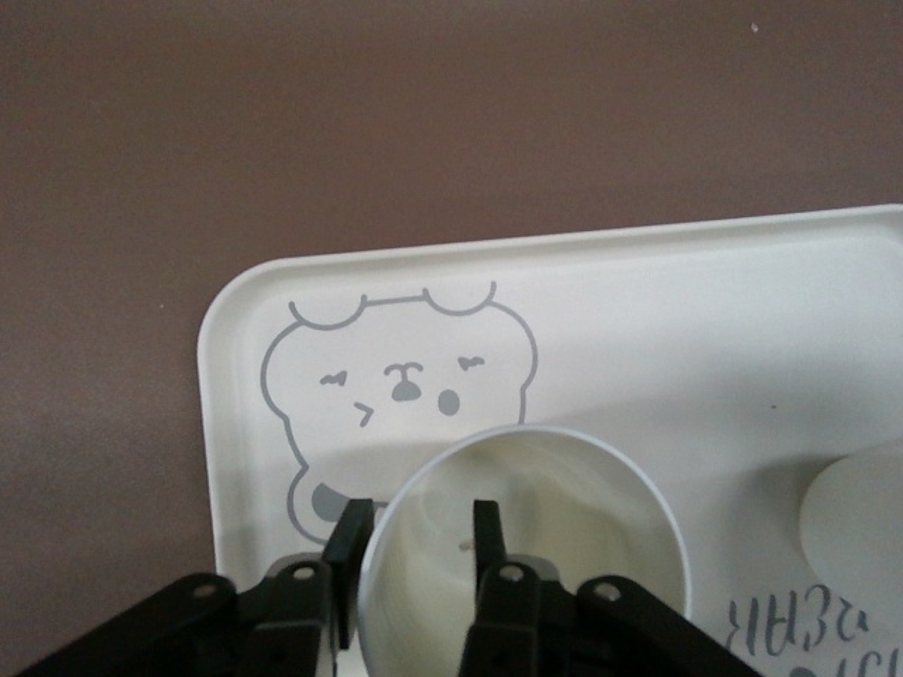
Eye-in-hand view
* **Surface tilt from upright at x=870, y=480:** 8 deg
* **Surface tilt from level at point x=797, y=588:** 0 deg
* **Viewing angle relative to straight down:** 9 deg
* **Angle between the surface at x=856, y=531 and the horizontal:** 87 deg
